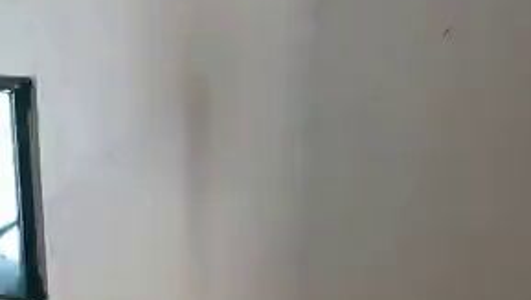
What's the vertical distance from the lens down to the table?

It's 58.0 cm up.

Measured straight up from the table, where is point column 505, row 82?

Its height is 0.0 cm.

